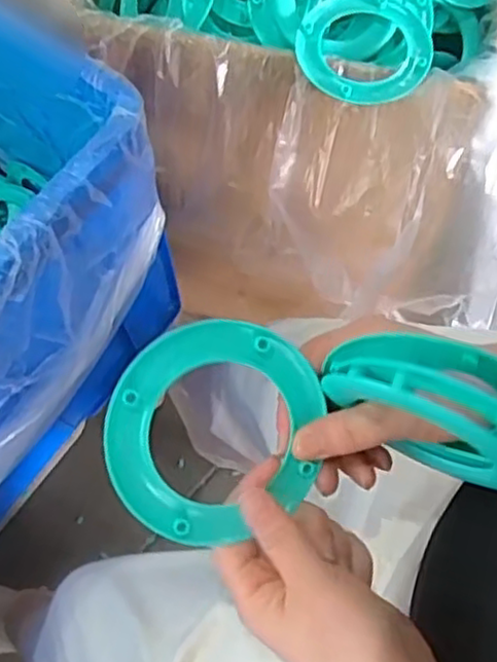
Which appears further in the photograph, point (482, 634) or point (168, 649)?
point (168, 649)

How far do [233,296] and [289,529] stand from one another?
2.438 feet

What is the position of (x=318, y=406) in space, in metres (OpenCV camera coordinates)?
(0.035, 0.037, 0.349)

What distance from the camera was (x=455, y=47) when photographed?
0.630 meters

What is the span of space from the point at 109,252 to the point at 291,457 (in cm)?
29.0

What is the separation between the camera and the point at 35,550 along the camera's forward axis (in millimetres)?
1060

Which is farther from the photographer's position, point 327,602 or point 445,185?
point 445,185

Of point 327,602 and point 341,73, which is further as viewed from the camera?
point 341,73

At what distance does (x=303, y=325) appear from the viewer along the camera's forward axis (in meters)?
0.709

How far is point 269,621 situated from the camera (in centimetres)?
31.9

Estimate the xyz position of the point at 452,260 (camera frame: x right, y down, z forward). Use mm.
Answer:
(165, -57, 569)

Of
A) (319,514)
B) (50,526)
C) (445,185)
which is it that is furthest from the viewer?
(50,526)

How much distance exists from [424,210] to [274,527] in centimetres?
31.1

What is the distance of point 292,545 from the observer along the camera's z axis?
1.076ft

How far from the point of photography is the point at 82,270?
0.551 meters

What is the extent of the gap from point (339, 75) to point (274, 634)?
0.415 metres

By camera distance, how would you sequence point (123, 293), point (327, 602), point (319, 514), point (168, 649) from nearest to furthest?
point (327, 602)
point (319, 514)
point (168, 649)
point (123, 293)

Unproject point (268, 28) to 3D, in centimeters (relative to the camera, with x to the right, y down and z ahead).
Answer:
(1.6, -25.0, 58.7)

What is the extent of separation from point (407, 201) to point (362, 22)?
6.29 inches

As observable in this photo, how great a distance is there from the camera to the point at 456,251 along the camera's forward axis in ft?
1.848

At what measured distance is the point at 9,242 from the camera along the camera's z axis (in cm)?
46.0

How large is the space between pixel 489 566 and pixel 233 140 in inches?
16.05

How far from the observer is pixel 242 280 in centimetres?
101.9
